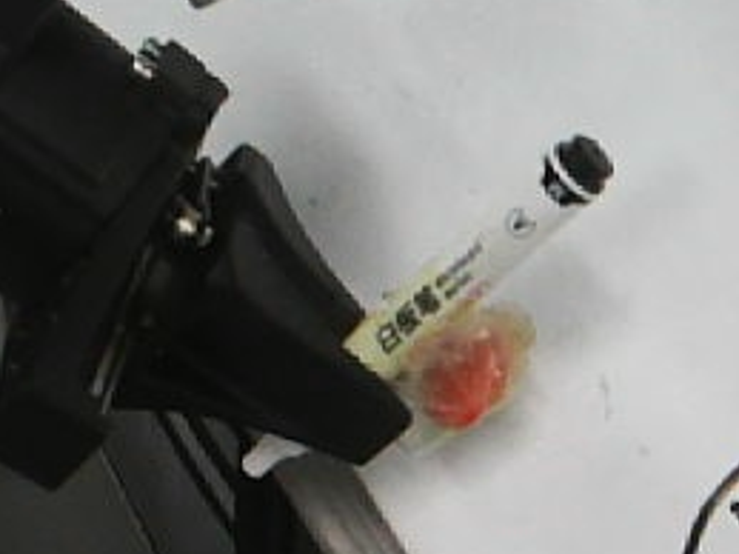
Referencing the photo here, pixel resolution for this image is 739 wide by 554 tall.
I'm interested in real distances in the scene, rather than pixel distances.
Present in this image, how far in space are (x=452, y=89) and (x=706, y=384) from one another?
127mm

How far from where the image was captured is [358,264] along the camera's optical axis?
1.366 feet

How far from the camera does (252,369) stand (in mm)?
333

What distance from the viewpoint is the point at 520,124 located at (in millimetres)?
397

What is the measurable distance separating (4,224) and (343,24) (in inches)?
6.93

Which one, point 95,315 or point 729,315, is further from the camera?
point 729,315

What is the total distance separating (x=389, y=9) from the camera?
44.2cm

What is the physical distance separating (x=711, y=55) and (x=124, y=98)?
155mm

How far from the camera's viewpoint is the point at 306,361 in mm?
330

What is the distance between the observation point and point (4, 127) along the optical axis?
0.969ft

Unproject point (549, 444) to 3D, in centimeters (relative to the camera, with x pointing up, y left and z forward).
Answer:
(-4.3, -4.7, 35.9)

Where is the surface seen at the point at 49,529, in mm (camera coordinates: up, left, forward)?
(-249, 313, 1386)

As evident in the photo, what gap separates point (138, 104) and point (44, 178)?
0.03m

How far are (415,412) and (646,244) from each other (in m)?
0.07

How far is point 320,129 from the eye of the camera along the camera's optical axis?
0.44 meters

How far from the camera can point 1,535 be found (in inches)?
54.31

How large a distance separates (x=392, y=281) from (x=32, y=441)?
0.482 ft

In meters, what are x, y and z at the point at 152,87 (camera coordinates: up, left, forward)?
(0.042, 0.048, 0.319)

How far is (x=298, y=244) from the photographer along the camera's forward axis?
344 millimetres
